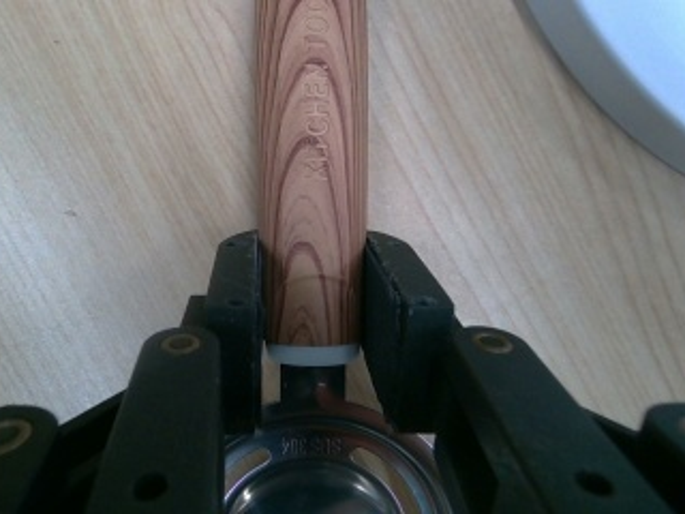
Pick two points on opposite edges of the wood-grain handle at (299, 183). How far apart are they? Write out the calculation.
True size ≈ 1.9 cm
Edges: (262, 183), (364, 183)
Size in the image = 364 - 262 = 102 px
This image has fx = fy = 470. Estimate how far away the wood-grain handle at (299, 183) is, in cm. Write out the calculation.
Depth = focal length × true size / size in the image = 470 × 1.9 / 102 = 8.8 cm
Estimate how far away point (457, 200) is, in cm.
11.0
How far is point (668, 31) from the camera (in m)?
0.099
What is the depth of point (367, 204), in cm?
10.0
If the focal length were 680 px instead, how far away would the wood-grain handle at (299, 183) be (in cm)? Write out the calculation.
Depth = focal length × true size / size in the image = 680 × 1.9 / 102 = 12.7 cm
